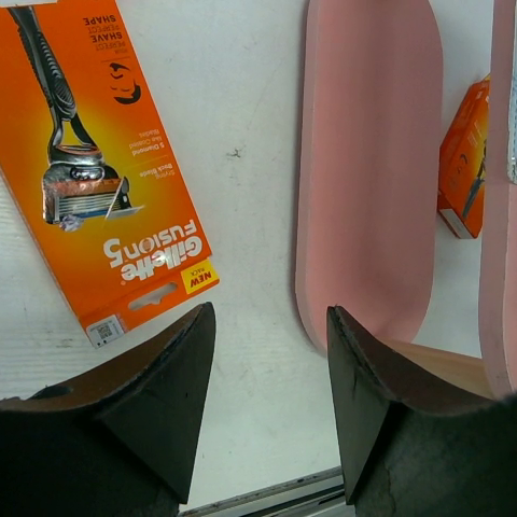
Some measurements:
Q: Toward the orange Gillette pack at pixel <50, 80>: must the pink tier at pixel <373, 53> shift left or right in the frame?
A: left
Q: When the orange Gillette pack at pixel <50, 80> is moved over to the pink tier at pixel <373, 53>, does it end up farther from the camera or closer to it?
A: farther
